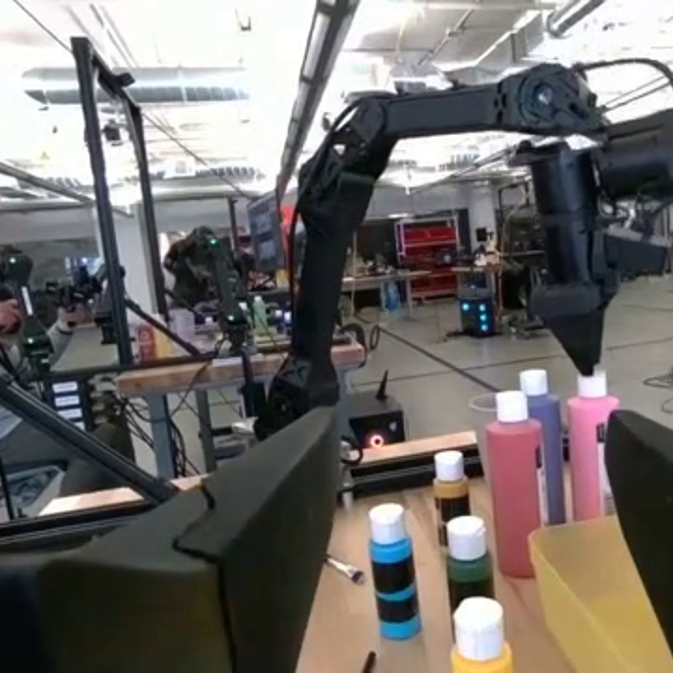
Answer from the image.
What is the small blue bottle near column 391, row 548's position relative to the fingertips, in the tool frame?
Left: 3.5 cm, down: 25.9 cm and forward: 27.6 cm.
The yellow bottle near column 477, row 632: how far in front of the fingers, along the direction the hand points?
Around 14.9 cm.
In the image seen by the wrist camera, must the arm shift upward or downward to aim at the yellow bottle near column 477, row 632?
Down.
